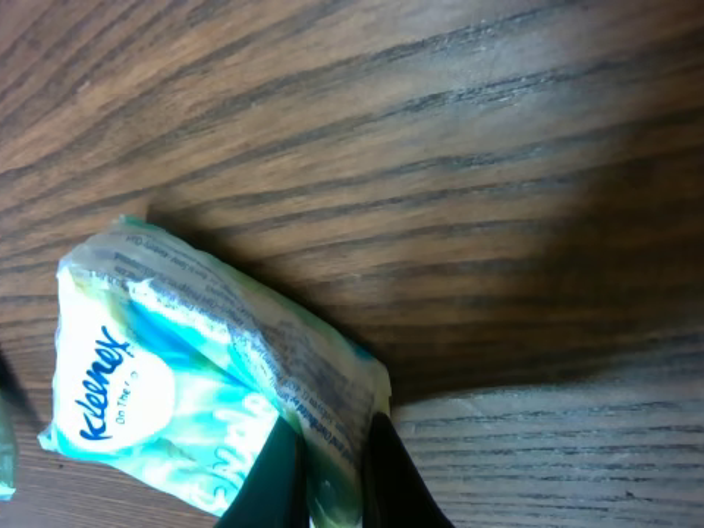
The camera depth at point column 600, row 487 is 92mm.
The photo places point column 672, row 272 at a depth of 69mm.
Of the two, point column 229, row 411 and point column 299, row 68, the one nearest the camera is point column 299, row 68.
